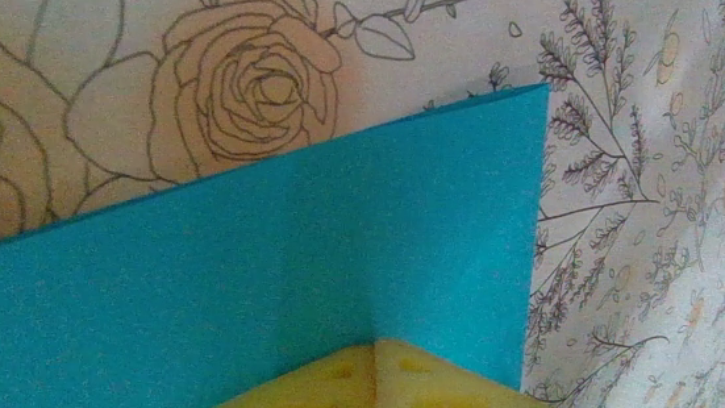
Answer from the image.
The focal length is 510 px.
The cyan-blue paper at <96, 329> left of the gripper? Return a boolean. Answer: True
